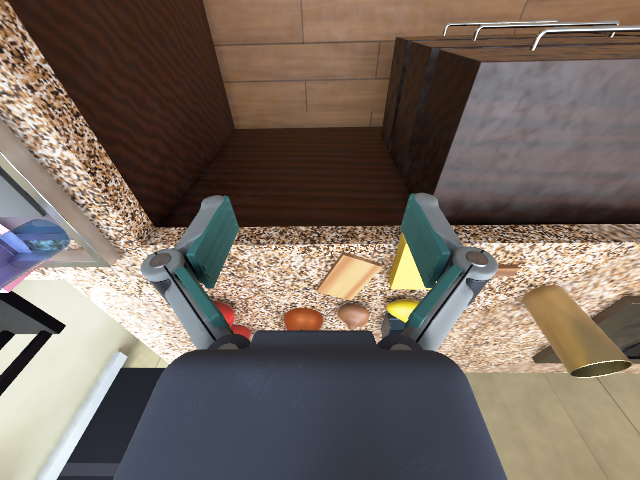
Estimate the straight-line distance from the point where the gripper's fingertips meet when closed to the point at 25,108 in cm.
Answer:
48.0

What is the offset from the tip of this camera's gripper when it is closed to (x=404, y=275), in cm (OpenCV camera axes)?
(18.6, 9.4, 38.6)

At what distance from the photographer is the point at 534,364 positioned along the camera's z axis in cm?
95.1

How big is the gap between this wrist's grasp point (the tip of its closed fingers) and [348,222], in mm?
519

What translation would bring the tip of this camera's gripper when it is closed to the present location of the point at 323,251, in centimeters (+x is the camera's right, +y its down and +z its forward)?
(0.8, 4.1, 38.2)

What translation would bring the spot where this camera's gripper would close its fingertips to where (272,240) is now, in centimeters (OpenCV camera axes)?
(-10.2, 1.7, 37.8)

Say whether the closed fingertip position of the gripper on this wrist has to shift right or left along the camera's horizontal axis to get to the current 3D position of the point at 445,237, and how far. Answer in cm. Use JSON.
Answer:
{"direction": "right", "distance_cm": 5.3}

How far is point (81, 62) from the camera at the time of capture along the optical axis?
1.465 ft

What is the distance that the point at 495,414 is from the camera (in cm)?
138.5

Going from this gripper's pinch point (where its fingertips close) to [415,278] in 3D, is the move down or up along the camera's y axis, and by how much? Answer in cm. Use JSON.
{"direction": "down", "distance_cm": 10.2}

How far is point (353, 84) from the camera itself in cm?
107.7

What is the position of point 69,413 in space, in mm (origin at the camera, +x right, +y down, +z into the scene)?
(-1362, 943, 1291)

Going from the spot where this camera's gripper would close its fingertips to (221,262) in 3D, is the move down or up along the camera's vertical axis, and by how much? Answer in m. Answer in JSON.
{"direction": "down", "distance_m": 0.027}

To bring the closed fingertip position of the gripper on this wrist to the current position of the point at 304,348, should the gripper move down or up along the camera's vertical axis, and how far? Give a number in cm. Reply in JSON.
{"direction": "down", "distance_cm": 4.3}

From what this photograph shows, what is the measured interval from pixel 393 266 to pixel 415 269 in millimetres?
48

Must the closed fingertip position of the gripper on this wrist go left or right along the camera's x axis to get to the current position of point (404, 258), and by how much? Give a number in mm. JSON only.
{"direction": "right", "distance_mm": 173}

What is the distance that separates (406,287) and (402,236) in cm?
14.5

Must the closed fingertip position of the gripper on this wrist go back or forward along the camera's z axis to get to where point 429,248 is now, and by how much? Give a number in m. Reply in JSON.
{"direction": "back", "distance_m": 0.031}

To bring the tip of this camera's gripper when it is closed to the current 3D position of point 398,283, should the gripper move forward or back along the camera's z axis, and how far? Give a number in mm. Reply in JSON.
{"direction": "forward", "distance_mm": 406}

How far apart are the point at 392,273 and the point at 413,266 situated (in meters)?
0.06
